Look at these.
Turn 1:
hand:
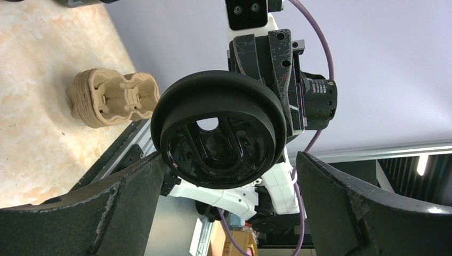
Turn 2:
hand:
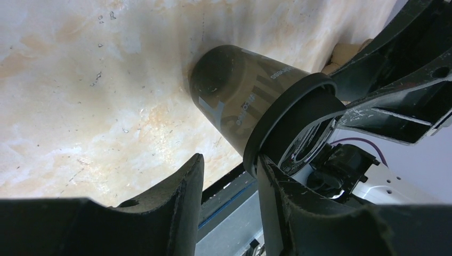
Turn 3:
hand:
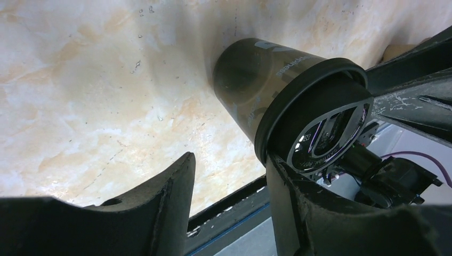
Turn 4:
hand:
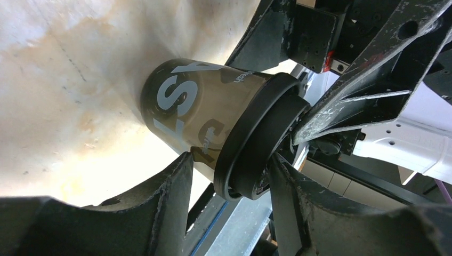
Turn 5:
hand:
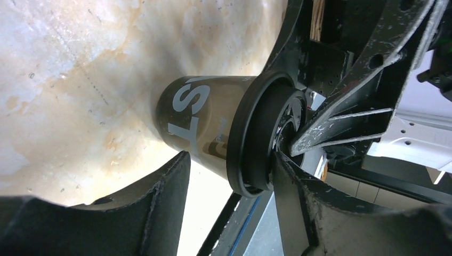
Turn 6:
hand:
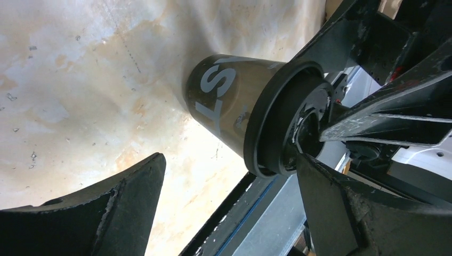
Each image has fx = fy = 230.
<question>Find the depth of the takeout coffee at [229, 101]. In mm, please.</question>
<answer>I'd estimate 162 mm.</answer>
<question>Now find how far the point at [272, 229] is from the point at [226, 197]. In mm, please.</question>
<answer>That's roughly 273 mm.</answer>
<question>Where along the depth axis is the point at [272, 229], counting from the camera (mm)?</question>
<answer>Roughly 547 mm from the viewpoint.</answer>
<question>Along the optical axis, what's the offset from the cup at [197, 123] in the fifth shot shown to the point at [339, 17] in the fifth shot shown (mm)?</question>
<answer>It's 37 mm farther away.</answer>
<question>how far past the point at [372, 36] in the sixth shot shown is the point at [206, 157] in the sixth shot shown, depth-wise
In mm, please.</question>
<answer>Looks like 64 mm.</answer>
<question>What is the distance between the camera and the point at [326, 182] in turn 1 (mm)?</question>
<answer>The camera is 104 mm from the point at [326, 182] in turn 1.</answer>
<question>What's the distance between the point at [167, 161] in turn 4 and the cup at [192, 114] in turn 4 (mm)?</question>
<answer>About 113 mm, straight-line.</answer>
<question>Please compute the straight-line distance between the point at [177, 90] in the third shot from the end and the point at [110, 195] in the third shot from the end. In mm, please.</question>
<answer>I get 109 mm.</answer>
